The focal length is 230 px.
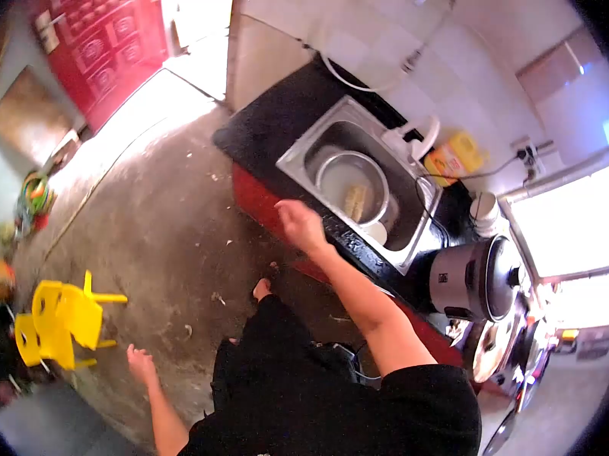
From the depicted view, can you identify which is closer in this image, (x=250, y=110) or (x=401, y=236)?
(x=250, y=110)

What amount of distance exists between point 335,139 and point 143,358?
97.0 cm

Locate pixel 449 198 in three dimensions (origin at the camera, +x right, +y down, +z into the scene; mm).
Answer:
(572, -113, 784)

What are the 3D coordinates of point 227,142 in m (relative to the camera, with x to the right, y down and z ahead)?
(-0.218, -0.245, 0.614)

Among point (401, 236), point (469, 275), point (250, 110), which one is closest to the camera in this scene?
point (469, 275)

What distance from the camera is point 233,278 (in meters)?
1.184

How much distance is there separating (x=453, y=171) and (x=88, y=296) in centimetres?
168.5

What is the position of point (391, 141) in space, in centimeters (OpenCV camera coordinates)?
(29.8, -29.3, 71.7)

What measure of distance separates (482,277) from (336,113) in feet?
2.206

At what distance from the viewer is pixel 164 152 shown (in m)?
1.182

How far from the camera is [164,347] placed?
1.004 m

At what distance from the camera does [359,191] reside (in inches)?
32.74

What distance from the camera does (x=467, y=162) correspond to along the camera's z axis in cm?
65.1

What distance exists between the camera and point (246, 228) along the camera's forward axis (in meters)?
1.265

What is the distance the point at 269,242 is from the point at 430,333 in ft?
2.990

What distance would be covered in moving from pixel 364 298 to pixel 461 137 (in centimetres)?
63.8

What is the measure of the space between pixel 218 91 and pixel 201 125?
252 millimetres

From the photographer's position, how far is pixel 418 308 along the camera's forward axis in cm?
69.8

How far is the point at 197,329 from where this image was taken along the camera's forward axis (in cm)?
108.6

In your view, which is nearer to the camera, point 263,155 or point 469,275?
point 469,275

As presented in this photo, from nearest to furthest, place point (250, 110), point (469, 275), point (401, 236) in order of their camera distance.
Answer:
point (469, 275) < point (250, 110) < point (401, 236)

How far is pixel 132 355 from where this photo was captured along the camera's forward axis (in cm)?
41.1
